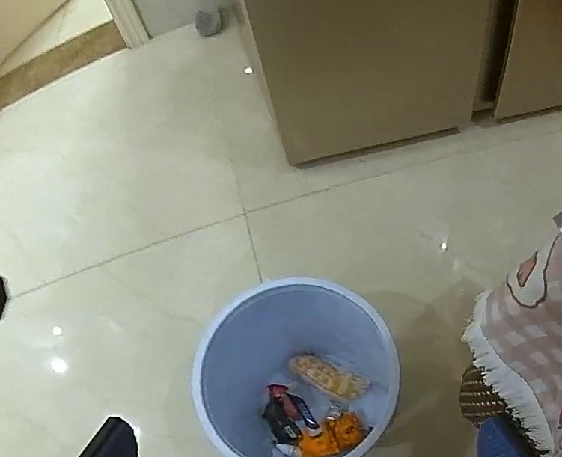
how far past the point at [534, 310] is the point at [157, 249], depth-wise
Give it in inches. Leave out the unit.
Answer:
28.3
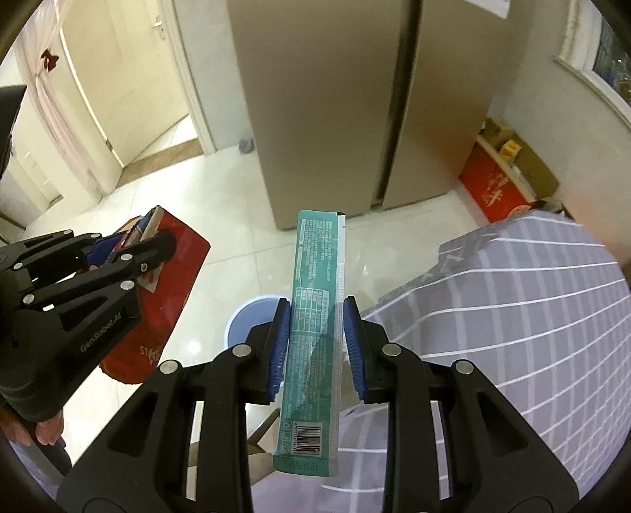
how far past the point at [199, 379] is the point at [483, 279], depth-wise
Give it in inches. Leave out the unit.
Answer:
3.9
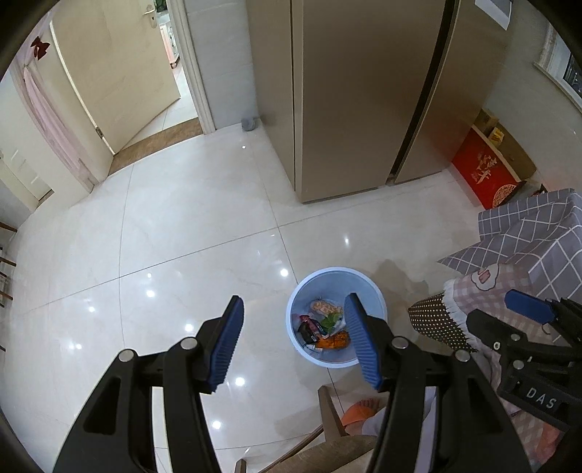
how far past the point at [310, 144] is the point at [313, 168], depth-wise
Give it in inches. Leave out the unit.
Answer:
4.0
